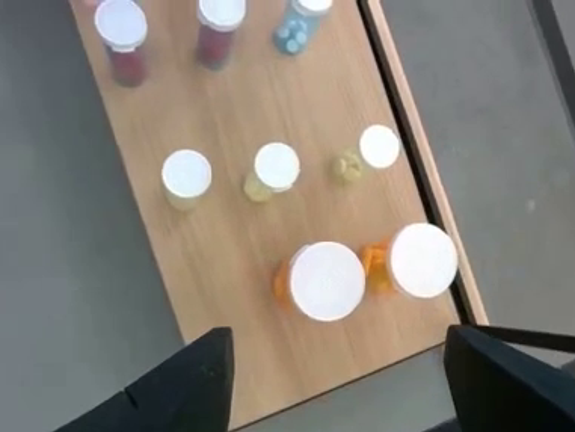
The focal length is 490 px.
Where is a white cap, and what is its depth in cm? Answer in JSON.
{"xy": [326, 280], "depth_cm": 27.7}
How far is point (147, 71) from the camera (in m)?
0.316
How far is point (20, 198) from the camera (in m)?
0.340
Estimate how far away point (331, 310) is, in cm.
27.9
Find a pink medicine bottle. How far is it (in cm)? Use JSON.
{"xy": [121, 47], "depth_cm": 26.0}
